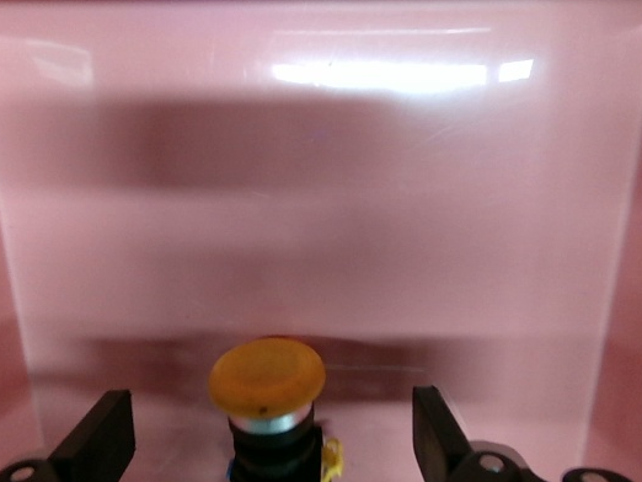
For the log: distance between pixel (230, 10) and the point at (267, 381)?
4.6 inches.
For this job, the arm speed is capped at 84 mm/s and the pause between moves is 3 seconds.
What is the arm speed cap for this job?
The arm speed is capped at 84 mm/s.
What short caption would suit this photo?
A gripper with an orange-tipped part faces an empty pink bin.
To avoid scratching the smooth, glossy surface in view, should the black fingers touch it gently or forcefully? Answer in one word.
Gently
how far away is pixel (321, 94) from the bin at (315, 178)
1.1 inches.
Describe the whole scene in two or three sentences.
The camera looks into a shiny pink bin with no loose items visible in it. Two black gripper fingers reach in from the bottom edge, with a round orange-topped part between them. A bright light reflects off the glossy surface near the top.
Give me the depth of pixel (230, 10).
5.6 inches.
